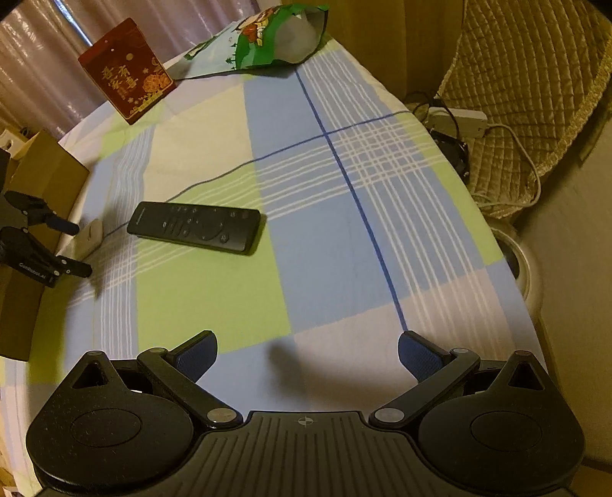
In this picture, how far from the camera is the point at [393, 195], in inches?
8.7in.

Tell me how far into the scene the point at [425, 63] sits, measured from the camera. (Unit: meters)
0.644m.

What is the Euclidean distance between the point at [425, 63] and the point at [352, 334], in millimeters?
860mm.

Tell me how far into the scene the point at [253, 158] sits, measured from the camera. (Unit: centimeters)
27.4cm.

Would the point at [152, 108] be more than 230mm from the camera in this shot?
Yes.

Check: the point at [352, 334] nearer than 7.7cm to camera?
No.

